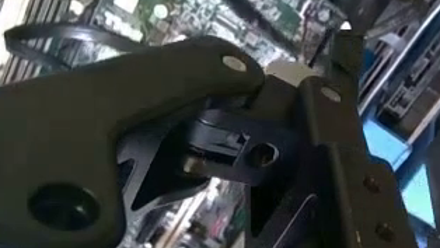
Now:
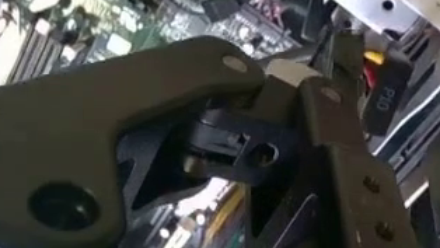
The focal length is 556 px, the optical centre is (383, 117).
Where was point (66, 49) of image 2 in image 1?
[74, 4]
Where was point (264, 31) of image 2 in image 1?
out of view
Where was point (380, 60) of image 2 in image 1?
out of view
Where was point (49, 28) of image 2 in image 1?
out of view
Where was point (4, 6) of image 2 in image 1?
out of view
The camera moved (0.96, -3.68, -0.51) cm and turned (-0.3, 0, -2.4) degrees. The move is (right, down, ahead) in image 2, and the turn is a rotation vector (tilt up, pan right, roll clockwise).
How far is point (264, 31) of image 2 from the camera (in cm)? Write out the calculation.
Same point in image 1: out of view, so can't triangulate
Depth ~ 32.9 cm
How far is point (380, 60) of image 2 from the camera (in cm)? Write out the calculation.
Same point in image 1: out of view, so can't triangulate
Depth ~ 14.9 cm
